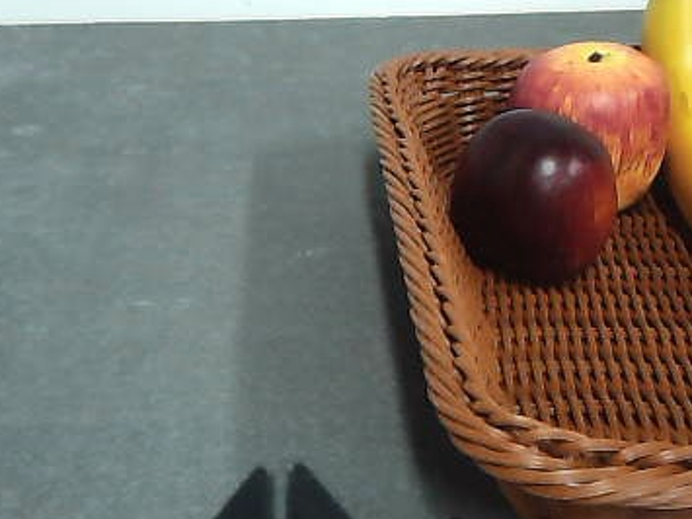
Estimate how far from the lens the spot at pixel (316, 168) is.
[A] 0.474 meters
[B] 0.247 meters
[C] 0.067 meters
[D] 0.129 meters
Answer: A
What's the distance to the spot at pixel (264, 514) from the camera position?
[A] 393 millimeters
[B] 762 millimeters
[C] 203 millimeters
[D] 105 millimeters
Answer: D
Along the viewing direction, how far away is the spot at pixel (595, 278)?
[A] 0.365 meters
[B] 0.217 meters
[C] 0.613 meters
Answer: A
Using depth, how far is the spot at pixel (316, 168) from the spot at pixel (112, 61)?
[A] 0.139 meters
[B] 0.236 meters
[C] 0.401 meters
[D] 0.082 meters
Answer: B
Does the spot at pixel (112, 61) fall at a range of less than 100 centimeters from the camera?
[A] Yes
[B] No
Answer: A
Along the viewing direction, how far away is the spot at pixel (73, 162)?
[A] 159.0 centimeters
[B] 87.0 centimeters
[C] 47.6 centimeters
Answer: C
